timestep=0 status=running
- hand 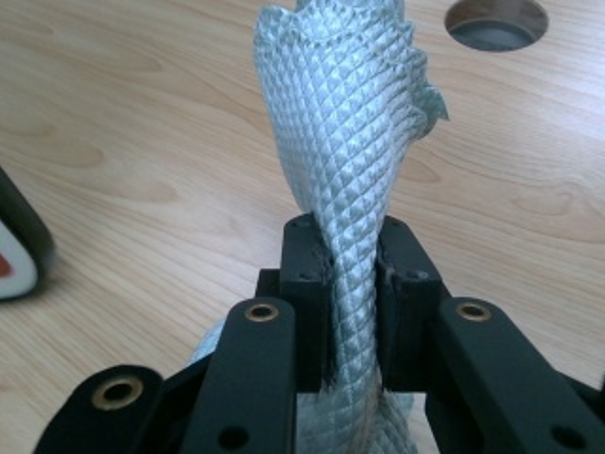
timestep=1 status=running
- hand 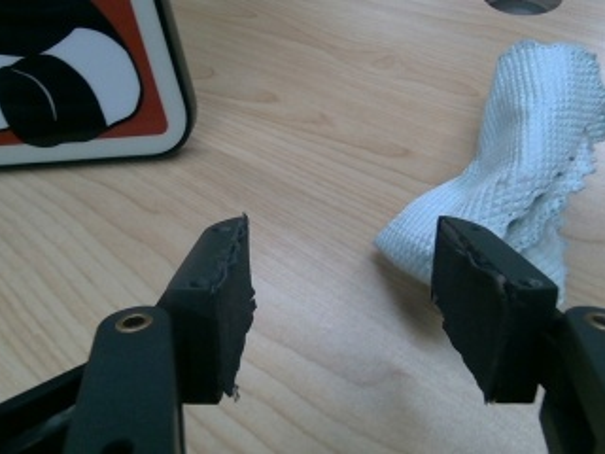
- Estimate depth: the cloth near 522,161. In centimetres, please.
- Roughly 14.3cm from the viewpoint.
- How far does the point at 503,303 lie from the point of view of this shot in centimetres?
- I'd say 7.0cm.
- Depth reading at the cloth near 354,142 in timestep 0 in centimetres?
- Somewhere near 8.4cm.
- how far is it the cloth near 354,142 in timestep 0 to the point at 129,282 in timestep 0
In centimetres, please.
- Straight line: 11.8cm.
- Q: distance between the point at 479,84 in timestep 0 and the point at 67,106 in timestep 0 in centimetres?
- Looks like 21.1cm.
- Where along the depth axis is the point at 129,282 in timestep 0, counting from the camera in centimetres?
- 16.3cm, roughly.
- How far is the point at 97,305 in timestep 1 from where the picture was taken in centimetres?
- Its depth is about 17.8cm.
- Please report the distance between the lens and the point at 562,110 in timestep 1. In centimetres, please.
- It's roughly 15.1cm from the lens.
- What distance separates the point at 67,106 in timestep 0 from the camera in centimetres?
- 22.2cm.
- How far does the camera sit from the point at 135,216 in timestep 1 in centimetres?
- That's 20.3cm.
